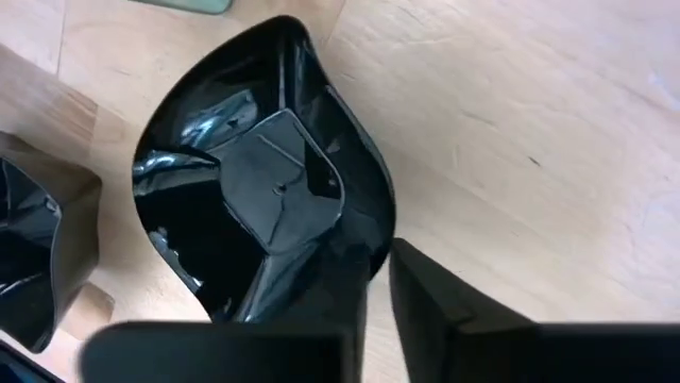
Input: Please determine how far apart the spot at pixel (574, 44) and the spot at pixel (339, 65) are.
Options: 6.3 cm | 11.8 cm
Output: 6.3 cm
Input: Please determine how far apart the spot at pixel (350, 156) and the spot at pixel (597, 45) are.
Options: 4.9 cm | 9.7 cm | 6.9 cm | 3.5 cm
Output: 6.9 cm
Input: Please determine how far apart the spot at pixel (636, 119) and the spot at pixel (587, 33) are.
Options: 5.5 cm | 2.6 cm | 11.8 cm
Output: 2.6 cm
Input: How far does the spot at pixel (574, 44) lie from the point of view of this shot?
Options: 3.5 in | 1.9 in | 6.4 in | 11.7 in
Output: 3.5 in
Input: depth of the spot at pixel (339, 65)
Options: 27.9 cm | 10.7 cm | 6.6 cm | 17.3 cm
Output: 10.7 cm
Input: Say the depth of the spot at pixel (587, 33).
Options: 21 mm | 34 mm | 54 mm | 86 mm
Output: 86 mm
